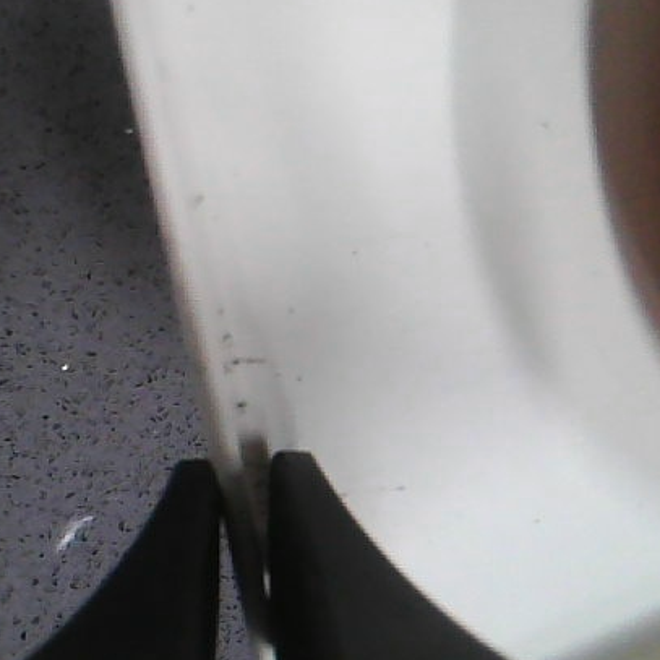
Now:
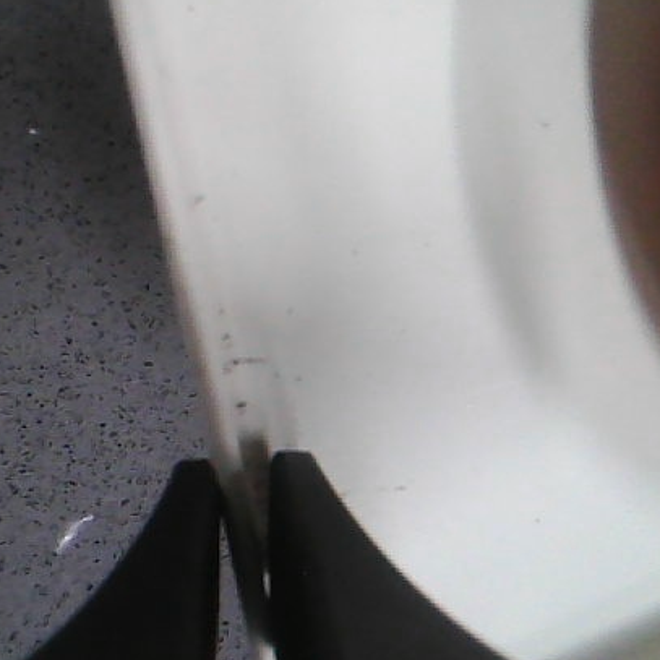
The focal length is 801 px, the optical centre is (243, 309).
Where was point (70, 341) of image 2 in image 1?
[11, 332]
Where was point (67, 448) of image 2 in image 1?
[10, 441]
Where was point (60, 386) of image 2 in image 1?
[2, 379]
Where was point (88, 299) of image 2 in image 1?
[29, 288]
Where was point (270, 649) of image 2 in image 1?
on the gripper
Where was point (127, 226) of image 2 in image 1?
[68, 213]
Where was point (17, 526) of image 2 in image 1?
out of view
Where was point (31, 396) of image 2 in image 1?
out of view
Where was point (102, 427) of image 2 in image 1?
[47, 419]
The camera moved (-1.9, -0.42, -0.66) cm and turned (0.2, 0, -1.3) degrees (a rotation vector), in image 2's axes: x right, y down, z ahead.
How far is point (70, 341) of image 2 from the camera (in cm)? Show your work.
Same point in image 1: (11, 332)
Lens distortion: small
Corrected for the turn = (11, 332) rotated by (-0.2, 0, 1.3) degrees = (10, 330)
Parallax in x = 10 − 70 = -60 px
Pixels from centre = 10 − 243 = -233 px
Depth = (focal length × move right − pixels from centre × move ahead) ÷ parallax = (801 × (-1.9) − (-233) × (-0.66)) ÷ (-60) = (-1521.9 − 153.78) ÷ (-60) = -1675.68 ÷ (-60) = 27.9 cm
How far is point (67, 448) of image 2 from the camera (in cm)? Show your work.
Same point in image 1: (10, 441)
Lens distortion: small
Corrected for the turn = (10, 441) rotated by (-0.2, 0, 1.3) degrees = (7, 439)
Parallax in x = 7 − 67 = -60 px
Pixels from centre = 7 − 243 = -236 px
Depth = (focal length × move right − pixels from centre × move ahead) ÷ parallax = (801 × (-1.9) − (-236) × (-0.66)) ÷ (-60) = (-1521.9 − 155.76) ÷ (-60) = -1677.66 ÷ (-60) = 28.0 cm
